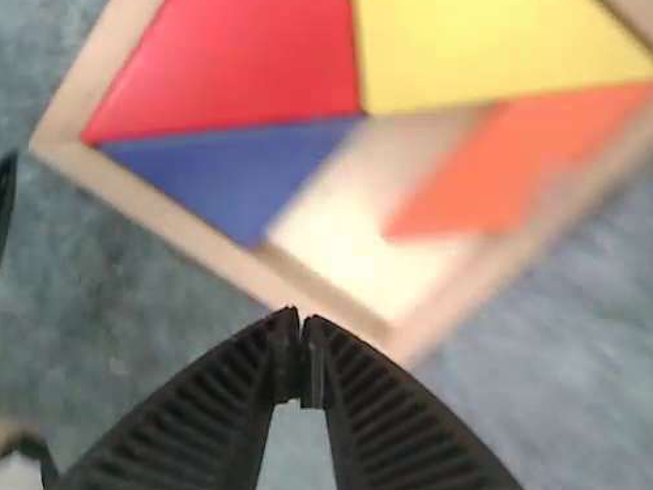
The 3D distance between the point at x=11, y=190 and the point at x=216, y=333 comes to 74 millimetres.
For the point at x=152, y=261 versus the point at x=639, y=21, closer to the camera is the point at x=639, y=21.
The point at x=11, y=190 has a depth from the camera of 133 millimetres.
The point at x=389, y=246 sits 165 millimetres from the camera.
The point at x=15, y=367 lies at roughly 194 millimetres from the camera.
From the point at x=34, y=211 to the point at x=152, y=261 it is 34 millimetres.
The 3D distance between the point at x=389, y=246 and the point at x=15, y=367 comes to 128 millimetres.
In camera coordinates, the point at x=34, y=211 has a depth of 167 millimetres.
